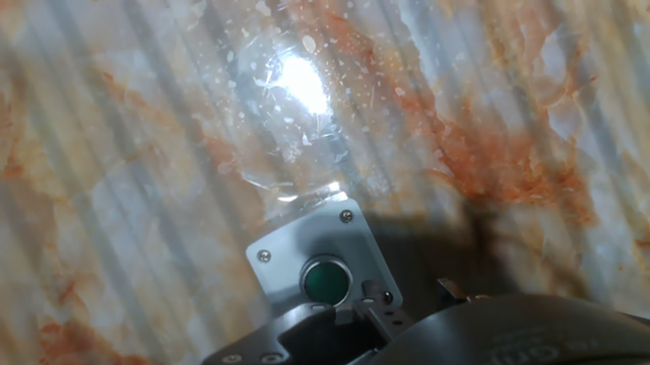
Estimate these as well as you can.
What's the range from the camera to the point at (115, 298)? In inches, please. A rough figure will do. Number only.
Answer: 13
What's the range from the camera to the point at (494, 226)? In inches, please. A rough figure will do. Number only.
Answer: 13
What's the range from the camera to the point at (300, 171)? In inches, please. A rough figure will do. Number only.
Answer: 13
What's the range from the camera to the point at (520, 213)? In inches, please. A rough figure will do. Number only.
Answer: 13
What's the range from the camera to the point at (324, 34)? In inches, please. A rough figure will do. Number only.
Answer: 13
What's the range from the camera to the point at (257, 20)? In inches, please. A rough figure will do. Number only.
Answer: 13
